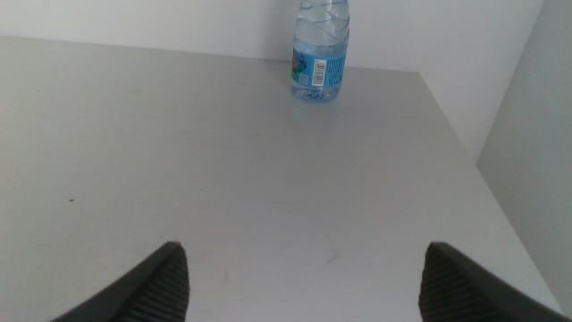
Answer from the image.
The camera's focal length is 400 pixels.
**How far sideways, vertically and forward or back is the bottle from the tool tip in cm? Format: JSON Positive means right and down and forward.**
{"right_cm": 3.5, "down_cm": -5.8, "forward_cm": 39.4}

